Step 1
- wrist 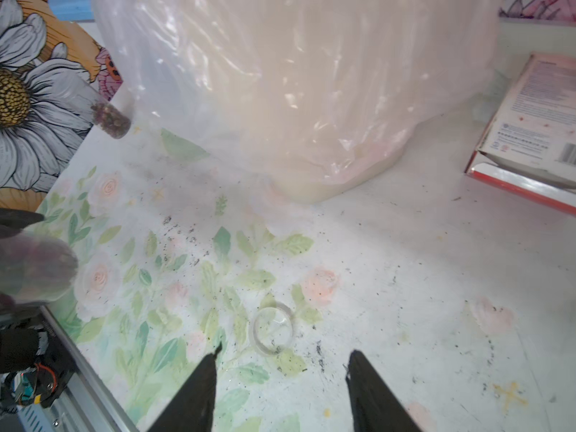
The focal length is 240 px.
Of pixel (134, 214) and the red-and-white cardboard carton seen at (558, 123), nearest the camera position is the red-and-white cardboard carton seen at (558, 123).
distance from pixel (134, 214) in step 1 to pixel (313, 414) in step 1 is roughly 16.4 inches
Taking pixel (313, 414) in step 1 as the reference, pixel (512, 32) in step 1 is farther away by 3.5 inches.
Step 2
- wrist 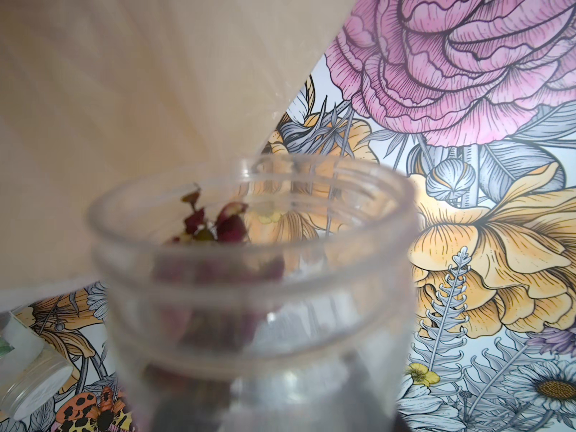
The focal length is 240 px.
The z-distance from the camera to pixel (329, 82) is 12.3 inches.
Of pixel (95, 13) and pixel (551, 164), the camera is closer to pixel (95, 13).
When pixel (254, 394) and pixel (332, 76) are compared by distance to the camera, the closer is pixel (254, 394).
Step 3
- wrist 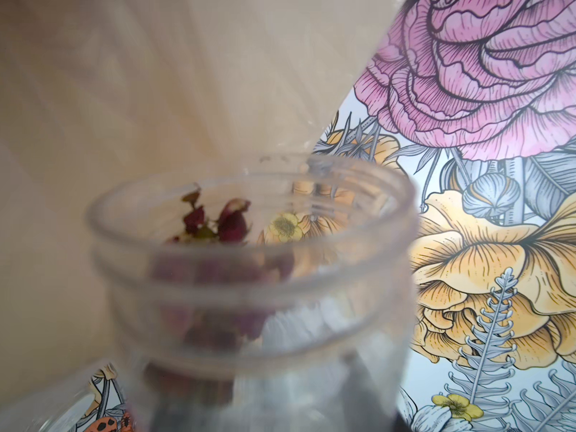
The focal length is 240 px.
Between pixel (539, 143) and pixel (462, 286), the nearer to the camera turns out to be pixel (539, 143).
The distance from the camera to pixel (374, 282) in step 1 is 11.5 inches.
